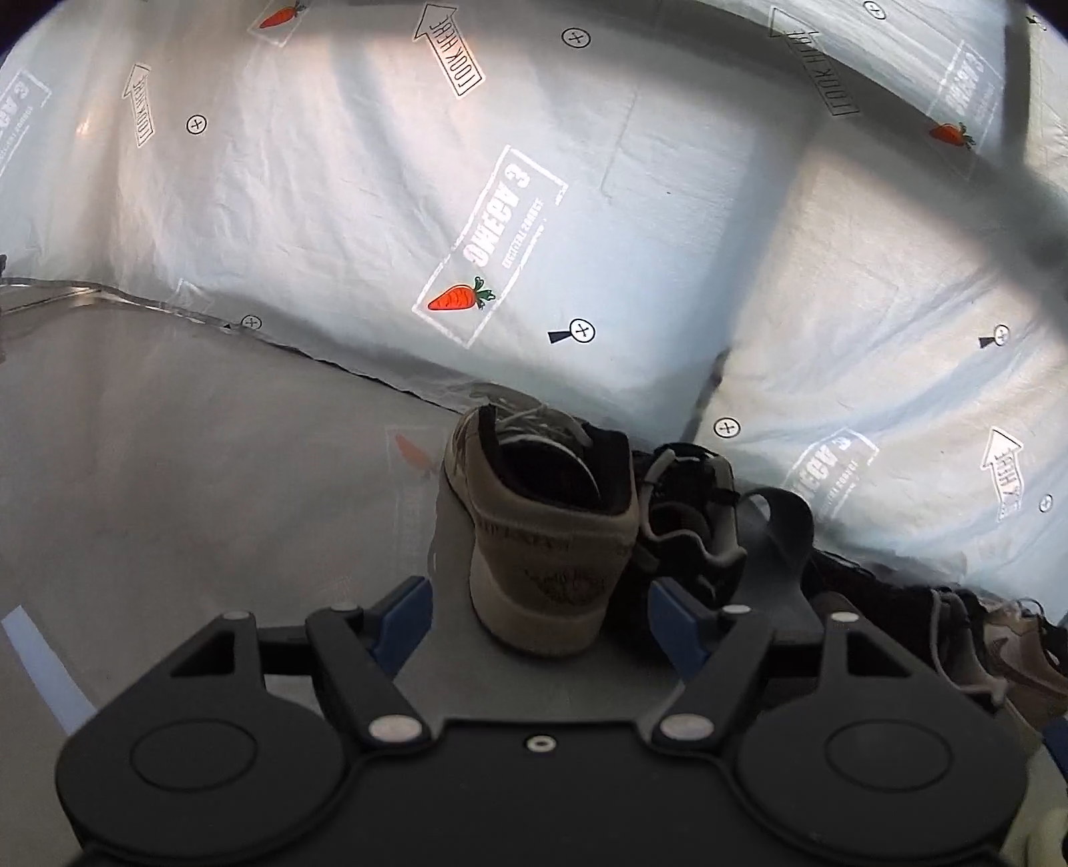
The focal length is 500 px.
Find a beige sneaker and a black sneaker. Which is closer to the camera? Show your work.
Beige sneaker: at (543, 483), depth: about 24.4 cm
Black sneaker: at (687, 498), depth: about 29.6 cm
Depths: 24.4 < 29.6
Answer: beige sneaker
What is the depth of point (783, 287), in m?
0.43
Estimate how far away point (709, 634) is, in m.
0.10
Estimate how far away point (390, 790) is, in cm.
4.8
